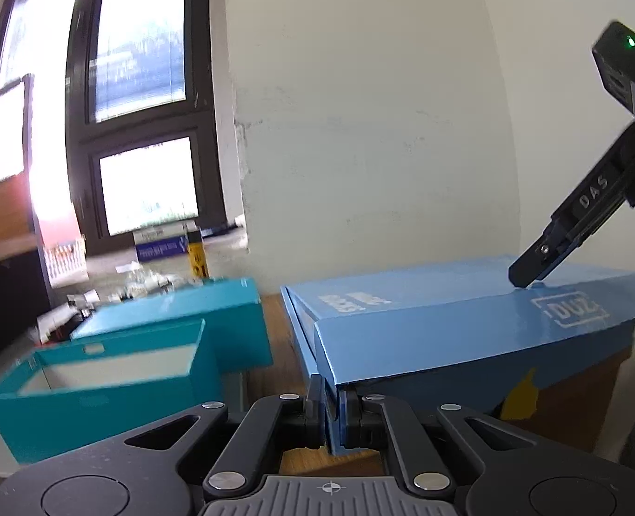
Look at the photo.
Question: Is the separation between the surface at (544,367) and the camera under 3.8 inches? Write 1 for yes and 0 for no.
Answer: 0

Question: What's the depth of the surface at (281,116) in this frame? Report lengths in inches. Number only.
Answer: 23.3

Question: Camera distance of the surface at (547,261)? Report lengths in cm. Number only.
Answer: 18.5

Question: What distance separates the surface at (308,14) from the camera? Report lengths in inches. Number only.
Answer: 22.1

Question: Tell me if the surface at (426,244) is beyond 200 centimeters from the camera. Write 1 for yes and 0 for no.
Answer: 0

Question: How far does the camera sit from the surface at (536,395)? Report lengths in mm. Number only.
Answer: 220

